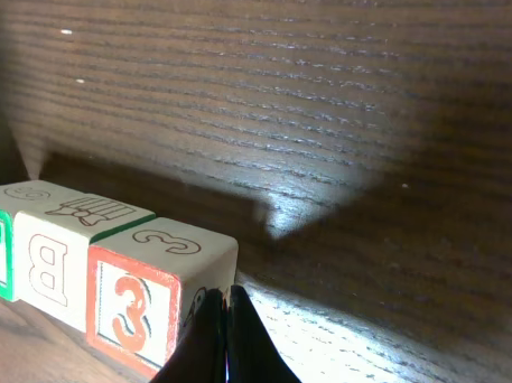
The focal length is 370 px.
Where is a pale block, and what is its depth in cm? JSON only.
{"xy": [167, 260], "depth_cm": 8.7}
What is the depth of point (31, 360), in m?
0.168
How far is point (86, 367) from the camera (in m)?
0.150
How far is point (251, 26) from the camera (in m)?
0.095
